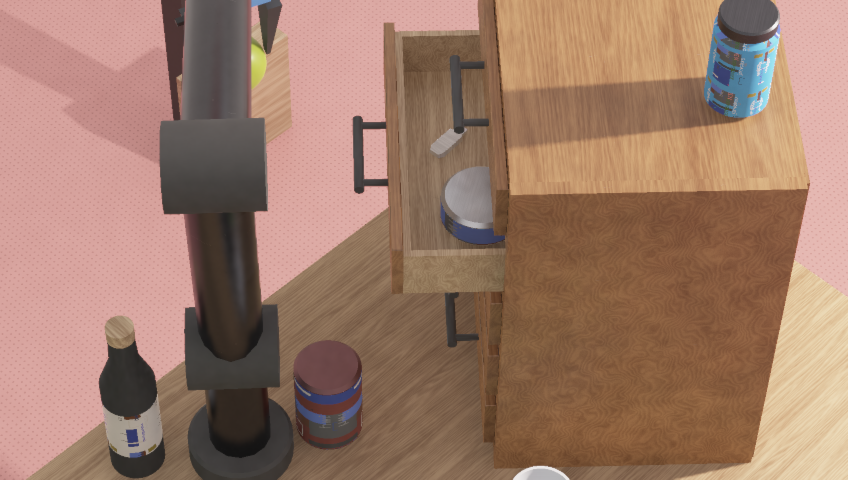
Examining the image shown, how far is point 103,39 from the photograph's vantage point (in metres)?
4.307

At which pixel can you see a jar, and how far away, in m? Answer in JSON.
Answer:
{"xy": [742, 57], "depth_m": 2.200}

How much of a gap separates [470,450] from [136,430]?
371 millimetres

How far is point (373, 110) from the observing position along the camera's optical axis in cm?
419.9

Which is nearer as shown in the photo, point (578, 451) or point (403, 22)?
point (578, 451)

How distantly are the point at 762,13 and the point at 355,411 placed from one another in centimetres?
65.6

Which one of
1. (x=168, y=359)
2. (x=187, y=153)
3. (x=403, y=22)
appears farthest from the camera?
(x=403, y=22)

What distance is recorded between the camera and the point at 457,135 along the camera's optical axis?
247.7 cm

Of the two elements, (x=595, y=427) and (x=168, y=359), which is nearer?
(x=595, y=427)

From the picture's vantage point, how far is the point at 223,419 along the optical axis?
8.090 feet

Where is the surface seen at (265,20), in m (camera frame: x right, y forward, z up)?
(-0.185, 2.718, 0.257)

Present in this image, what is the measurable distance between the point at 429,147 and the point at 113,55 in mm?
1910

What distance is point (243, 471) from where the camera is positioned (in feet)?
8.219

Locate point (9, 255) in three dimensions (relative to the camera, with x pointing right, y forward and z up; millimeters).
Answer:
(-709, 3971, -26)

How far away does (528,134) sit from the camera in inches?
88.73

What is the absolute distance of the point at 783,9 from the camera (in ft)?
14.362

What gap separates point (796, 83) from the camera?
425.3 centimetres

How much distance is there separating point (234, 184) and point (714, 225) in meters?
0.475
